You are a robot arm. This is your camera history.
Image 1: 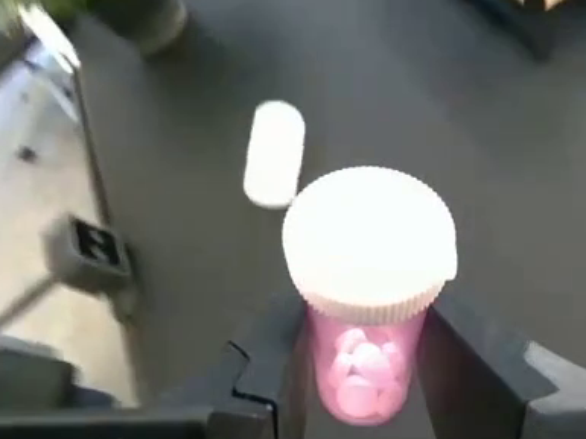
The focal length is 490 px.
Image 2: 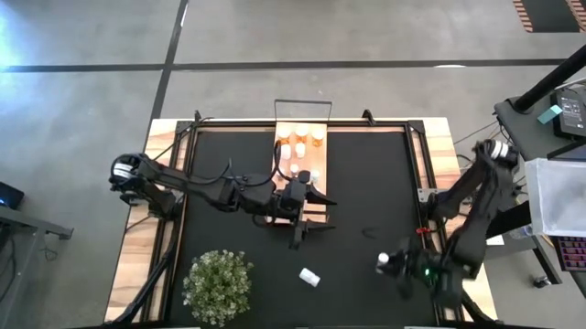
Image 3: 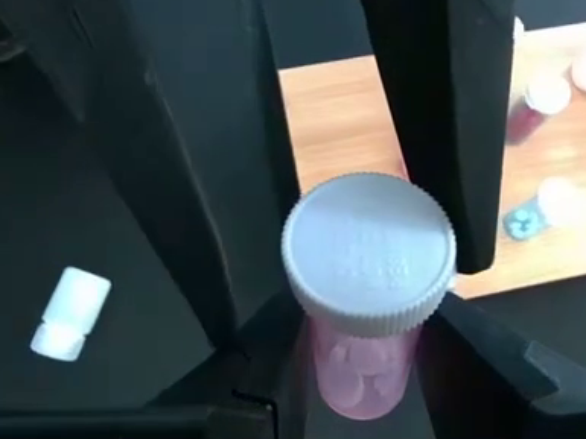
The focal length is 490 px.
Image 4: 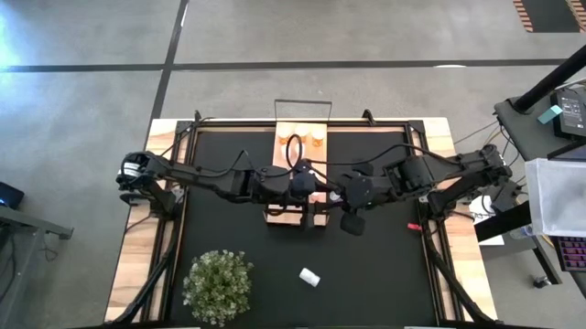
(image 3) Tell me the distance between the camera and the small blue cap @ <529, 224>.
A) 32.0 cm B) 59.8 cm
A
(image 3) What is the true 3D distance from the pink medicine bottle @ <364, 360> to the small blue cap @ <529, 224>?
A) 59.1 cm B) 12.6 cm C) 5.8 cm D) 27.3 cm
D
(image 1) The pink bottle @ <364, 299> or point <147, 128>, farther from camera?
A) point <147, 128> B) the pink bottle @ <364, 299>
A
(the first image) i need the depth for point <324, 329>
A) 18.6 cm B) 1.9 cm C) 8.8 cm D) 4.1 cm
C
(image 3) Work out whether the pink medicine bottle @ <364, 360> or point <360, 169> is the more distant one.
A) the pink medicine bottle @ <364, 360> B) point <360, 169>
B
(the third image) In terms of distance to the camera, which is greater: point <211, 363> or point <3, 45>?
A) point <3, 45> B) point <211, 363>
A
